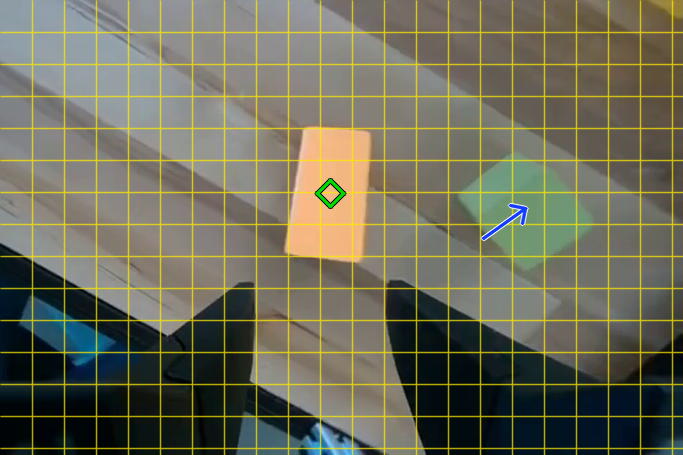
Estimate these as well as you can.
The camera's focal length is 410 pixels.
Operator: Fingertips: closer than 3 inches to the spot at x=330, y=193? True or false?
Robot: true
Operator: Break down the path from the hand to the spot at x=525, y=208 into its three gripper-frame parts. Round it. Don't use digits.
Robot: three inches to the right; zero inches up; two inches forward
